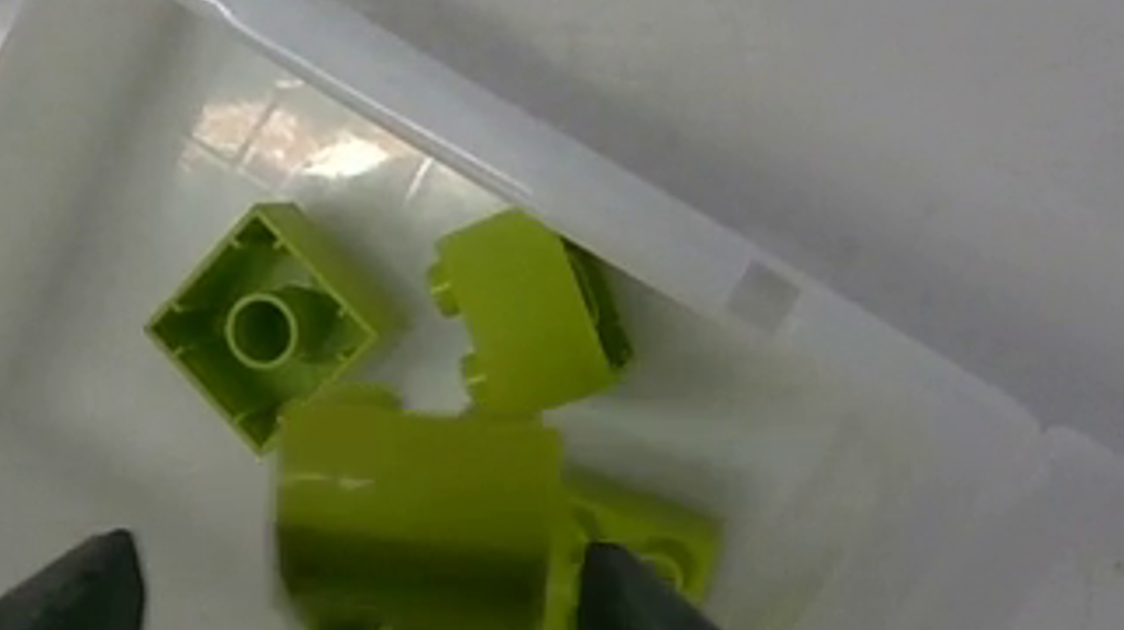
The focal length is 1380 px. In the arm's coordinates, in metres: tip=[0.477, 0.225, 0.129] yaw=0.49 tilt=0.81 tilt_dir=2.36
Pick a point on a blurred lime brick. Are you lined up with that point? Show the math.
Blurred lime brick: at (428, 554)
Going straight down, the gripper lands at: (413, 533)
Error right in the picture ≈ 0.002 m
Error up in the picture ≈ -0.003 m
Picture right, in the arm's axes = (cos(yaw), sin(yaw)) = (cos(0.49), sin(0.49)) = (0.882, 0.471)
Picture up, in the arm's axes = (-sin(yaw), cos(yaw)) = (-0.471, 0.882)
Move = error right · picture right + error up · picture up = 0.002 · (0.882, 0.471) + (-0.003) · (-0.471, 0.882) = (0.003, -0.002) m
Goal = tip + move = (0.477, 0.225) + (0.003, -0.002) = (0.480, 0.223) m
Length of the move = √(0.003² + (-0.002)²) = 0.004 m
Lined up (within 0.02 m)? 0.004 < 0.02, so yes
